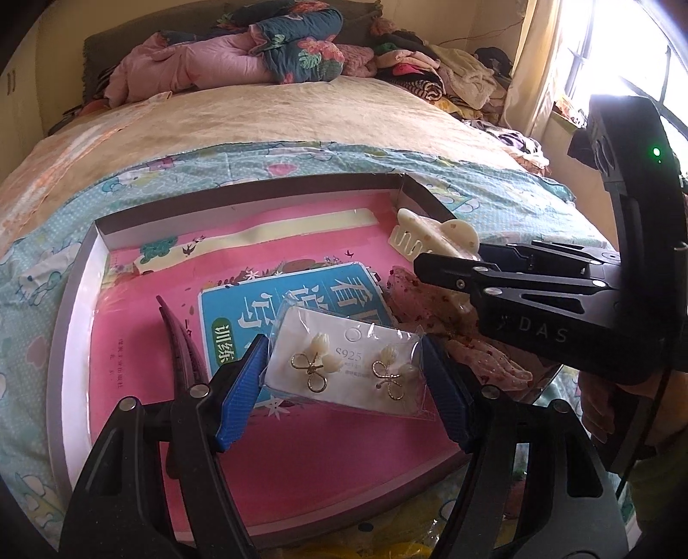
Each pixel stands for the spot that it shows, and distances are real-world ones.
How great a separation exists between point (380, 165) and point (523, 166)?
1.20 m

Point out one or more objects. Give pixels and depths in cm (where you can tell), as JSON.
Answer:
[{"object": "dark red hair clip", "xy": [176, 340], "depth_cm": 10.9}, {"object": "shallow box", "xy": [69, 301]}, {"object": "earring card", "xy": [344, 370], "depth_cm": 10.3}]

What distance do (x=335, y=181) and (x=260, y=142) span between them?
0.18 m

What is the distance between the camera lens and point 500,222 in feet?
0.95

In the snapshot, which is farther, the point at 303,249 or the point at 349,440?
the point at 303,249

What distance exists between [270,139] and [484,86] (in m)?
1.60

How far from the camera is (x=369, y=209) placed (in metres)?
0.26

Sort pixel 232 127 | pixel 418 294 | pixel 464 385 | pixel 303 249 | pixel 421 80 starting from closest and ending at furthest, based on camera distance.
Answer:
1. pixel 464 385
2. pixel 418 294
3. pixel 303 249
4. pixel 232 127
5. pixel 421 80

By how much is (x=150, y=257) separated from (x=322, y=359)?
0.17 m

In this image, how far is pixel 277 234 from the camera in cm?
21.3

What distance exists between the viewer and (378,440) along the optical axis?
0.12 meters

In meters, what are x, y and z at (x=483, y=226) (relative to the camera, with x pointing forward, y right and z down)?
(0.276, 0.163, -0.055)

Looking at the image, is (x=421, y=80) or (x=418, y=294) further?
(x=421, y=80)

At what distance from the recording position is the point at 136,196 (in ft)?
0.74

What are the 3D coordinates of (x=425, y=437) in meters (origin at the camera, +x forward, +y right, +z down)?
(0.123, 0.046, 0.092)

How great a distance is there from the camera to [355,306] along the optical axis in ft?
0.58

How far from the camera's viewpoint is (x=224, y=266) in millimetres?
182

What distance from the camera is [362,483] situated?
4.06 inches
